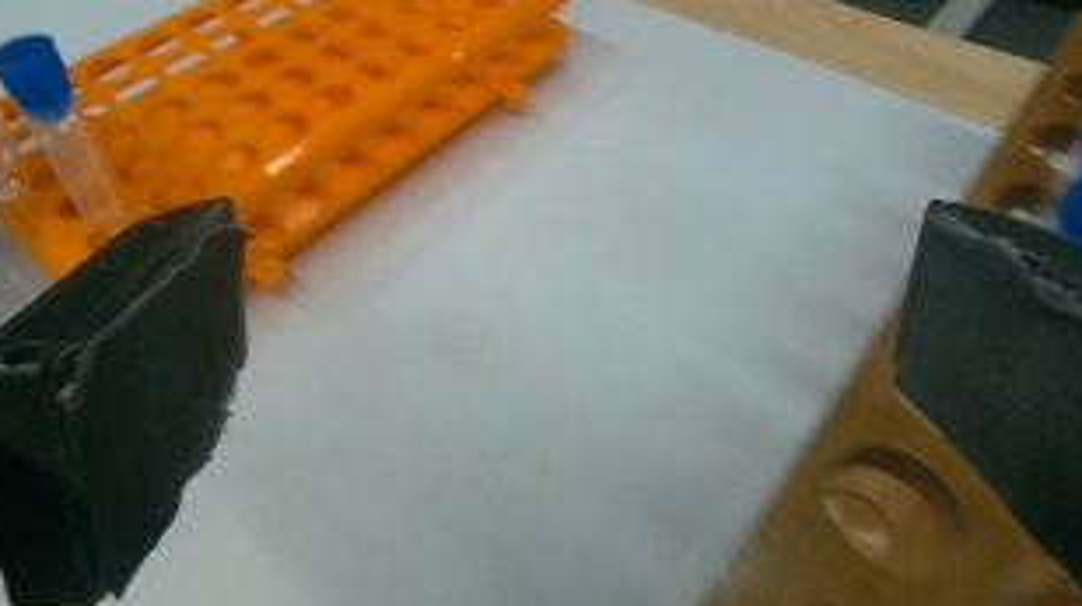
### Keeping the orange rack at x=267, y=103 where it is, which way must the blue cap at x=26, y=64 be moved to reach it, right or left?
right

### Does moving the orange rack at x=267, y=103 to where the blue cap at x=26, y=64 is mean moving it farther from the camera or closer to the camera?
closer

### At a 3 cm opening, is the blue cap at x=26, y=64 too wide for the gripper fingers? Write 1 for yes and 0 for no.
0

